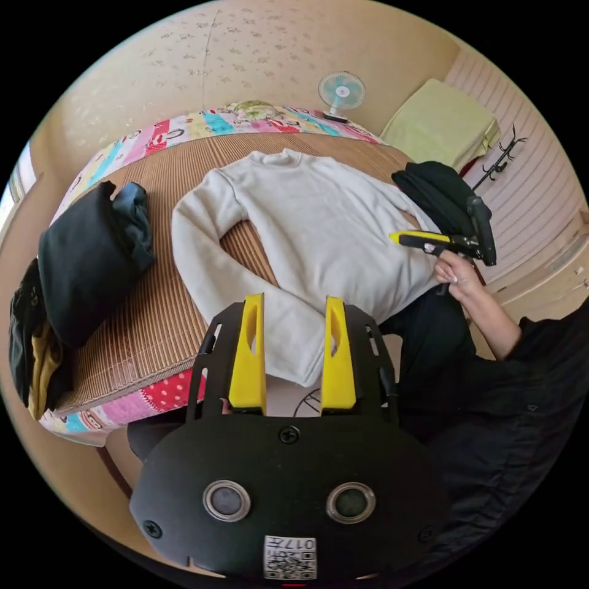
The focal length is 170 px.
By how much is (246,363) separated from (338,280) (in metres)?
0.222

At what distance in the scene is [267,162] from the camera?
34.2cm

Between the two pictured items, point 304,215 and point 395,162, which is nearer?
point 304,215

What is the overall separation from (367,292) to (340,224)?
0.480ft

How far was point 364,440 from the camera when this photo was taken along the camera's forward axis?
4.3cm

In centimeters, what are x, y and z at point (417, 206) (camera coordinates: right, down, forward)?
(37.2, -28.8, 40.8)

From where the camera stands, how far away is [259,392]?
0.210 feet

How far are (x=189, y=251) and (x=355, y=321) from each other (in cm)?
23.6

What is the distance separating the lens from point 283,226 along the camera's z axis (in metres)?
0.286

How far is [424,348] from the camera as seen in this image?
32.4 centimetres

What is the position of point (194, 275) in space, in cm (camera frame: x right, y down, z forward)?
(-13.9, -3.4, 21.2)

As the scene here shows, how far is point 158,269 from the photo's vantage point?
0.224 m

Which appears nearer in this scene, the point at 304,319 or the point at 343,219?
the point at 304,319

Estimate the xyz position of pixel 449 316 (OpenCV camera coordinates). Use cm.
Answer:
(36.7, 3.8, 31.7)

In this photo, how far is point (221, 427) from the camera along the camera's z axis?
0.046 m

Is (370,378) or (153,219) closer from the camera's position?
(370,378)

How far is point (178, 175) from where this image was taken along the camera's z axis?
316 millimetres

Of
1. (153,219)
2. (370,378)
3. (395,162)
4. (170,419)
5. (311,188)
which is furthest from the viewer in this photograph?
(395,162)

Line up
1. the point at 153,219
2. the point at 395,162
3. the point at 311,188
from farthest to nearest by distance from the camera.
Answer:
the point at 395,162, the point at 311,188, the point at 153,219

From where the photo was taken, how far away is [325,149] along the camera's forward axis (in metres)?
0.512

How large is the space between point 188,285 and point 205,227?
10.4cm

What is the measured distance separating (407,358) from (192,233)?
0.509 metres

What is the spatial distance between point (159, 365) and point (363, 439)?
0.803 feet
